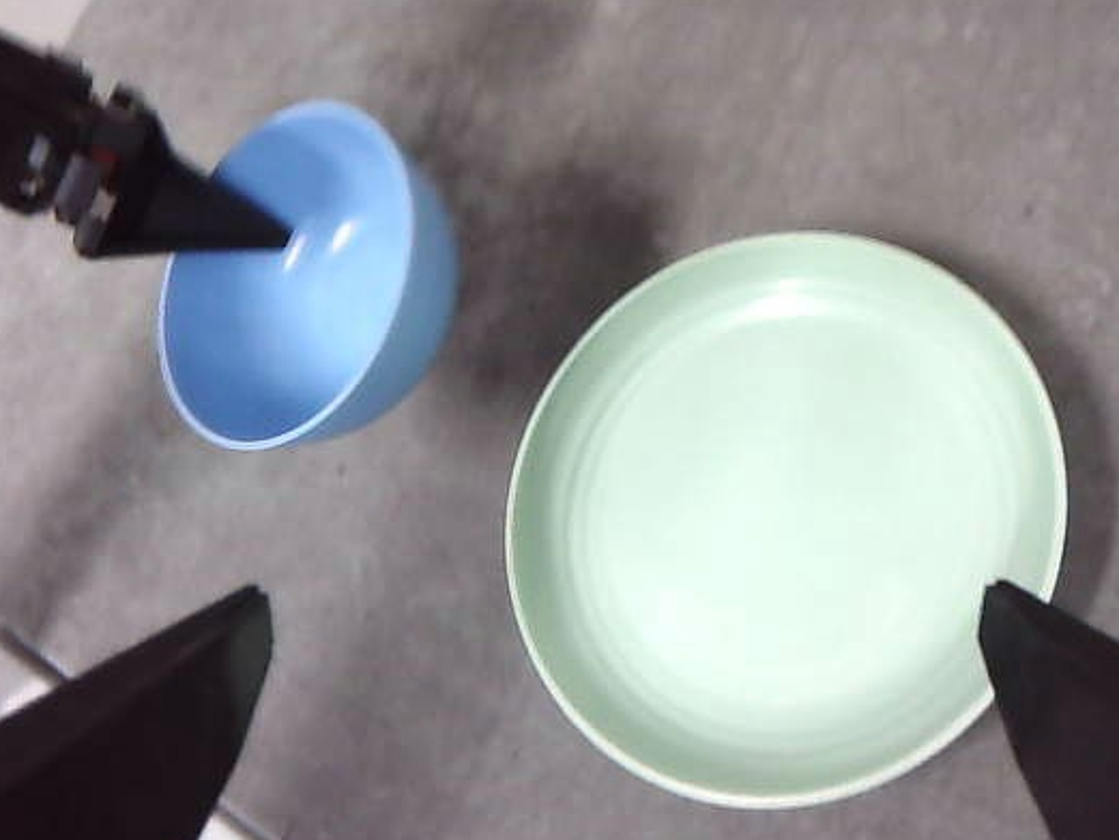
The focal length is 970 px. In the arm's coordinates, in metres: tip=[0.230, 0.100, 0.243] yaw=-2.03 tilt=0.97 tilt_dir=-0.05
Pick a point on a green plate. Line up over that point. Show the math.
Green plate: at (787, 460)
Going straight down, the gripper lands at: (987, 779)
Gap right in the image ≈ -0.050 m
Gap up in the image ≈ 0.109 m
Image right, in the arm's axes = (cos(yaw), sin(yaw)) = (cos(-2.03), sin(-2.03)) = (-0.443, -0.896)
Image up, in the arm's axes = (-sin(yaw), cos(yaw)) = (0.896, -0.443)
Move = gap right · image right + gap up · image up = -0.050 · (-0.443, -0.896) + 0.109 · (0.896, -0.443) = (0.120, -0.003) m
New position = tip + move = (0.230, 0.100) + (0.120, -0.003) = (0.350, 0.097) m
Distance to move = √(0.120² + (-0.003)²) = 0.120 m
Lined up before moving (within 0.02 m)? 0.120 ≥ 0.02, so no
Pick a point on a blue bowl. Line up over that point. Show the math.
Blue bowl: at (291, 342)
Going straight down, the gripper lands at: (987, 779)
Gap right in the image ≈ -0.241 m
Gap up in the image ≈ 0.175 m
Image right, in the arm's axes = (cos(yaw), sin(yaw)) = (cos(-2.03), sin(-2.03)) = (-0.443, -0.896)
Image up, in the arm's axes = (-sin(yaw), cos(yaw)) = (0.896, -0.443)
Move = gap right · image right + gap up · image up = -0.241 · (-0.443, -0.896) + 0.175 · (0.896, -0.443) = (0.264, 0.138) m
New position = tip + move = (0.230, 0.100) + (0.264, 0.138) = (0.494, 0.238) m
Distance to move = √(0.264² + 0.138²) = 0.298 m
Lined up before moving (within 0.02 m)? 0.298 ≥ 0.02, so no
